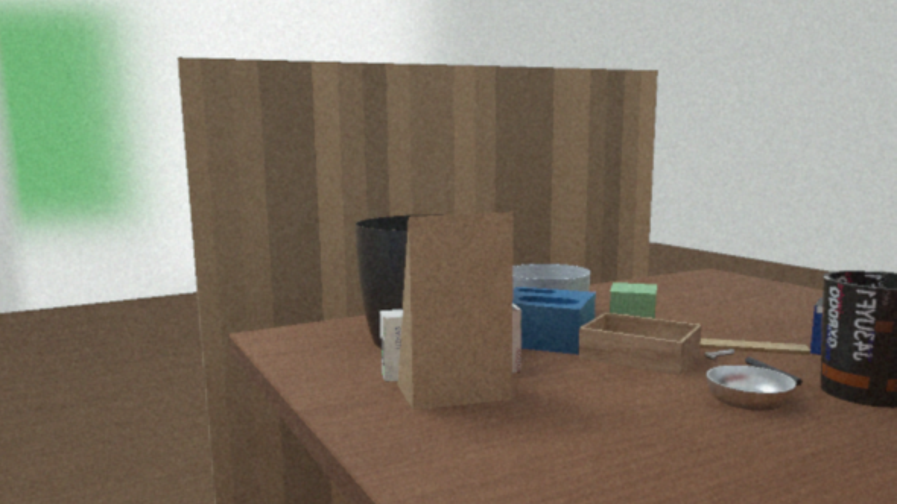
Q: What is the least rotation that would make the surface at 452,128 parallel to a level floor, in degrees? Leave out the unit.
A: 90
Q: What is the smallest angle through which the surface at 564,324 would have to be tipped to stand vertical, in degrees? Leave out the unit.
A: 0
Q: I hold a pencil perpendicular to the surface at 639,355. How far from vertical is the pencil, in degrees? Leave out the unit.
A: 90
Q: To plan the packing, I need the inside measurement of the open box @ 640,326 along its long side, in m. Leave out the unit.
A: 0.107
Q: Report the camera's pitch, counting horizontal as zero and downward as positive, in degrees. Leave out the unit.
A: 9
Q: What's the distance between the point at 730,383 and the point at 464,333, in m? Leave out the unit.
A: 0.279
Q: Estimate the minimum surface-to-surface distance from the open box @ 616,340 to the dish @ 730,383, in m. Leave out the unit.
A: 0.044
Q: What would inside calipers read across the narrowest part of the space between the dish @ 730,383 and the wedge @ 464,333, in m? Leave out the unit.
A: 0.188
